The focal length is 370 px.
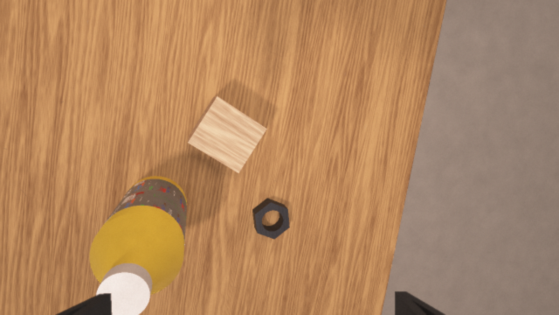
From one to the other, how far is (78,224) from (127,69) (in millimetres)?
172

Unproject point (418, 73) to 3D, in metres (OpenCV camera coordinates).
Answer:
(0.172, -0.104, 0.455)

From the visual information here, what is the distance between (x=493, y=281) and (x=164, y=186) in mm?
1472

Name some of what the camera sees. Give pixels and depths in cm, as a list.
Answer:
- bottle (141, 244): 25.1 cm
- nut (274, 227): 43.1 cm
- block (226, 134): 34.6 cm

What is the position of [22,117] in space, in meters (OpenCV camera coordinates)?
(-0.256, -0.039, 0.366)

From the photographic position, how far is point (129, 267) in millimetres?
225

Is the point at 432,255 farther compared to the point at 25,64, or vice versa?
the point at 432,255

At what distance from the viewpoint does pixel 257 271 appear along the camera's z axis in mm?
447

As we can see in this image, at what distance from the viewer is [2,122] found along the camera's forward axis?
0.363 m

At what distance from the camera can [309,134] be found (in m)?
0.436

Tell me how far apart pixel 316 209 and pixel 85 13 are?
12.85 inches

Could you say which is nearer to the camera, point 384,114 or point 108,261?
point 108,261

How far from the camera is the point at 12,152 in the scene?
14.53 inches

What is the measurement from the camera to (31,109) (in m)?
0.367

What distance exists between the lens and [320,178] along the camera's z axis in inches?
17.62

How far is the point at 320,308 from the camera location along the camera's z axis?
1.556ft

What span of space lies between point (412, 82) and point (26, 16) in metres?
0.422

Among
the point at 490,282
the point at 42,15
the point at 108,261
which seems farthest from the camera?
the point at 490,282
